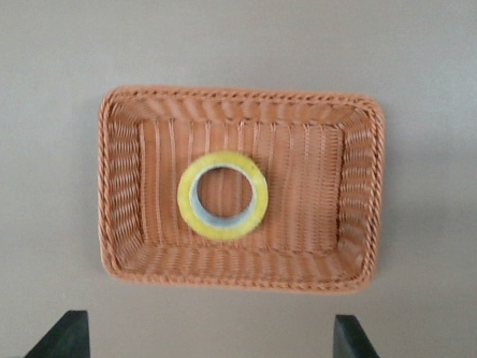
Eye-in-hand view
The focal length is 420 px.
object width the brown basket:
24.5 cm
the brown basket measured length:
34.5 cm
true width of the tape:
11.4 cm
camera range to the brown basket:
55.5 cm
